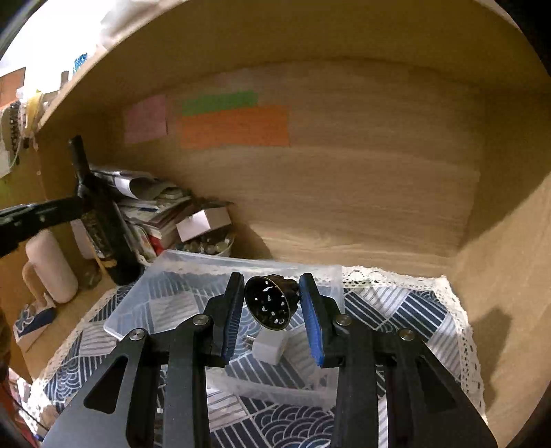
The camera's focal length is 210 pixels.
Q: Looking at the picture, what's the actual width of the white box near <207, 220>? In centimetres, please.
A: 3.5 centimetres
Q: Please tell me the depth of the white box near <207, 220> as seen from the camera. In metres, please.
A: 0.329 metres
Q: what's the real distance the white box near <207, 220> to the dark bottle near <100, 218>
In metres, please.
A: 0.195 metres
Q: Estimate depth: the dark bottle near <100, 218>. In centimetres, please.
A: 27.3 centimetres
